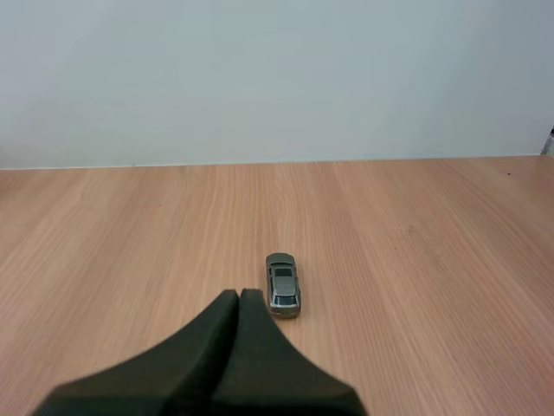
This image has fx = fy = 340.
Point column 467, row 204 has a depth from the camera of 40cm.
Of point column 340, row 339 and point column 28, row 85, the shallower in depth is point column 340, row 339.
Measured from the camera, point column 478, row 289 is 29cm away.
